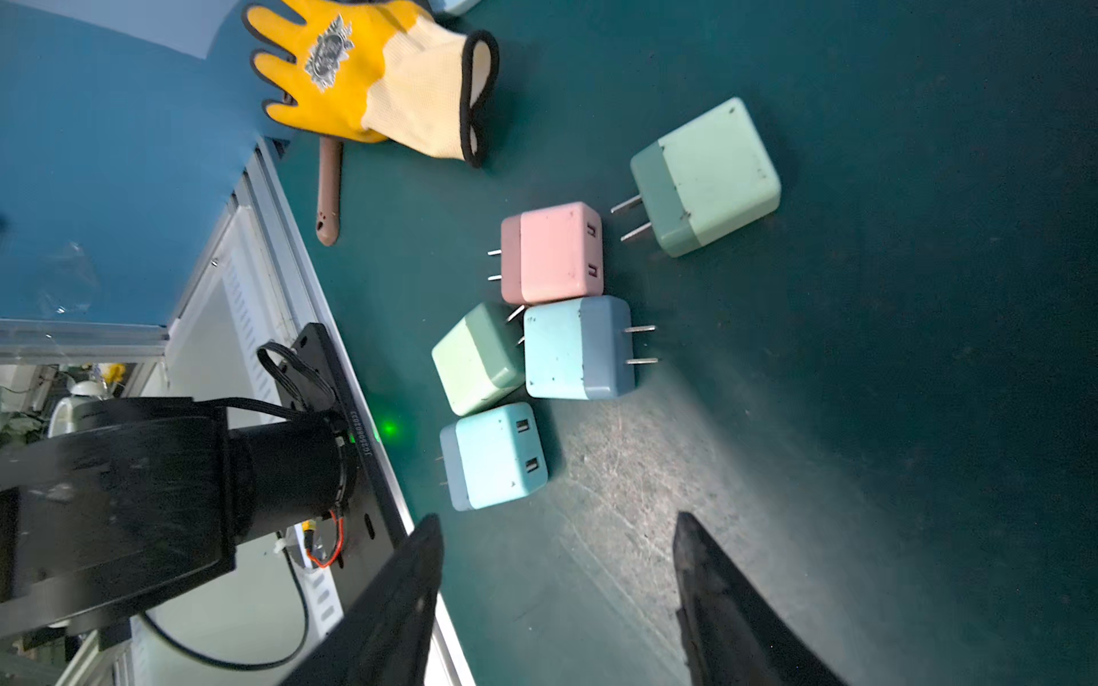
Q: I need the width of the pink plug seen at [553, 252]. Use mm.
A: 50
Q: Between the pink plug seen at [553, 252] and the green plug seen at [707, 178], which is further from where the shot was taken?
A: pink plug
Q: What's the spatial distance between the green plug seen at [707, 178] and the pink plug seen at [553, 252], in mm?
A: 70
